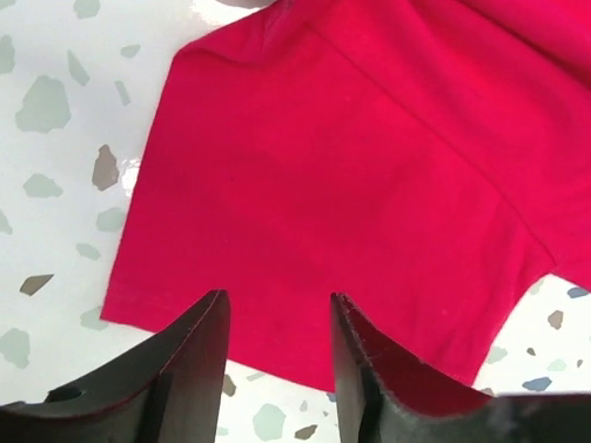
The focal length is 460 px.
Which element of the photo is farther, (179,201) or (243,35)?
(179,201)

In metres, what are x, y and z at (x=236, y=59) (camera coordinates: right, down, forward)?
(-0.025, -0.070, 0.199)

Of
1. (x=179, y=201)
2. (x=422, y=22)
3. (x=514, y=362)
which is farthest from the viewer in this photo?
(x=514, y=362)

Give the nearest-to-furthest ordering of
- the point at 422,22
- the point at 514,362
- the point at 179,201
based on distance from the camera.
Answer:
the point at 422,22
the point at 179,201
the point at 514,362

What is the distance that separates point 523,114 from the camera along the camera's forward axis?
0.208 m

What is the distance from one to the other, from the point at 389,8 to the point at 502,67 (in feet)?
0.188

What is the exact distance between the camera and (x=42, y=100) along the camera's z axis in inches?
7.99

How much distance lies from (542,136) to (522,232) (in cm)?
4.7

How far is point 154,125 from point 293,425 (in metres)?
0.173

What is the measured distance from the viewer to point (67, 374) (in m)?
0.238

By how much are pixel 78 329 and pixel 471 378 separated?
208mm

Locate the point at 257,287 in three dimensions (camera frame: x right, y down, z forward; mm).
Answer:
(-19, 33, 228)

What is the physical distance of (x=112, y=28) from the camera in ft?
0.643

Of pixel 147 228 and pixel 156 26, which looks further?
pixel 147 228

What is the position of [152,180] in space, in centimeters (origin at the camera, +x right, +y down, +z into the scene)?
(-6.6, -1.9, 21.3)

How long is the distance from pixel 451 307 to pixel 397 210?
0.059 metres

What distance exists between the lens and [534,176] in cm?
21.6

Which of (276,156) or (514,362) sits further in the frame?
(514,362)

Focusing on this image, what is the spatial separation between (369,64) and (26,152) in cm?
15.9

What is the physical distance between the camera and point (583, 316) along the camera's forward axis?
0.782ft

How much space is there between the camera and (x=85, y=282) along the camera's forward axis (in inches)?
8.89

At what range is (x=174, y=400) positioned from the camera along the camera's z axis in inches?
3.20

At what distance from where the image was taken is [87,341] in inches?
9.21
